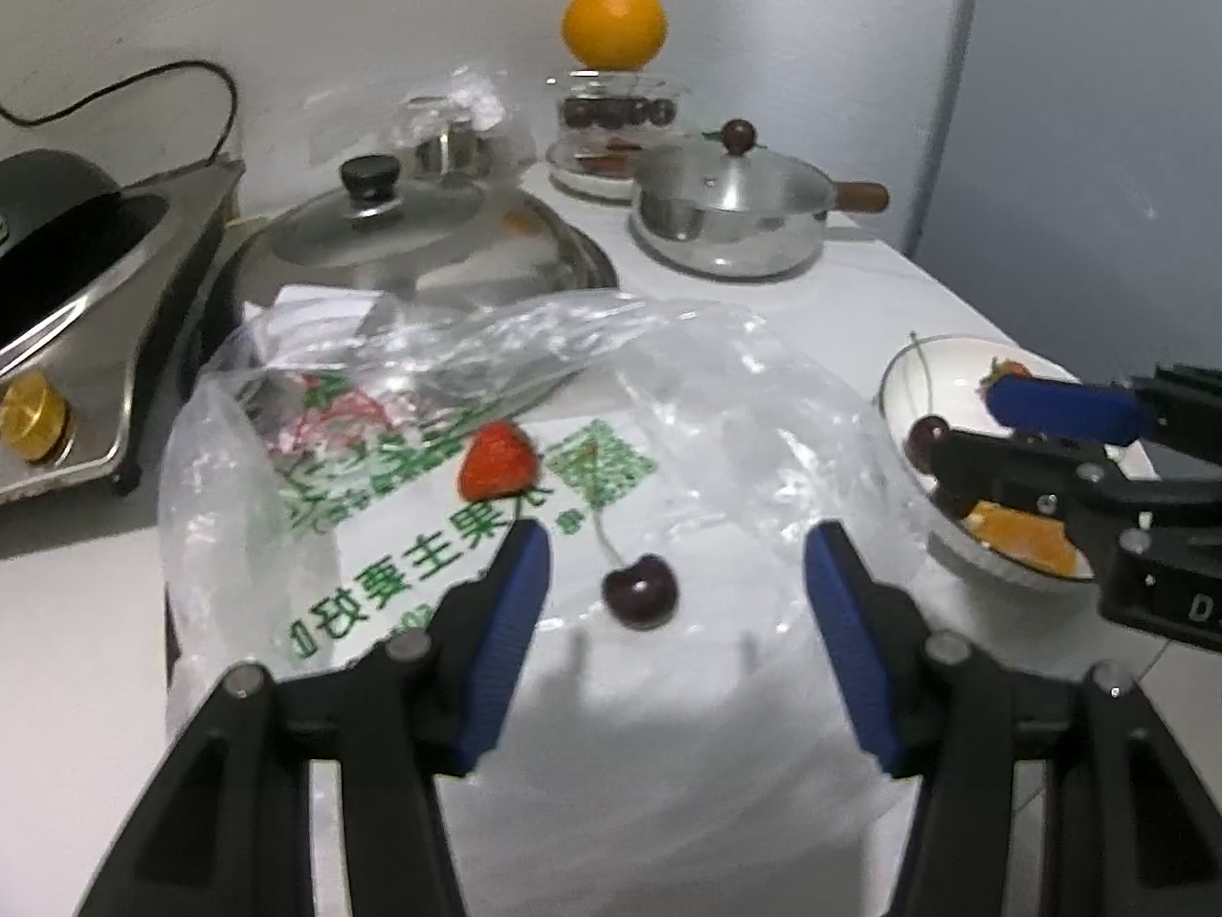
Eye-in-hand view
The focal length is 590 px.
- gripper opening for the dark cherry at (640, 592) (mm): 27
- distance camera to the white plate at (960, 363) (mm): 343
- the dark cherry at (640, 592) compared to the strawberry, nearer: dark cherry
